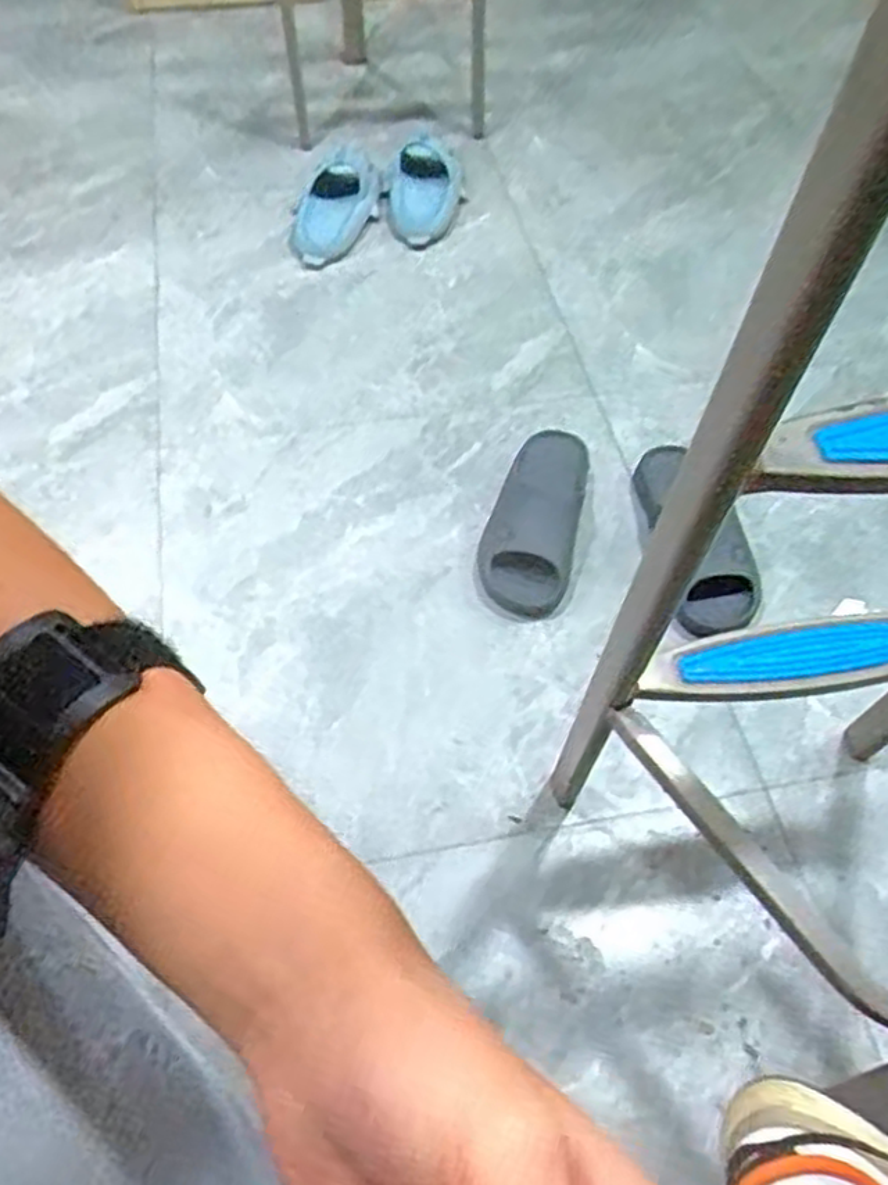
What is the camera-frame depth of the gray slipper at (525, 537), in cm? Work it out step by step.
Edges: (550, 431), (515, 617)
Physical size across the view: about 22.8 cm
Size in pixels = sqrt((550 - 515)^2 + (617 - 431)^2) = 189 px
Focal length: about 900 px
Depth = focal length * physical size / size in pixels = 900 * 22.8 / 189 = 108.6 cm
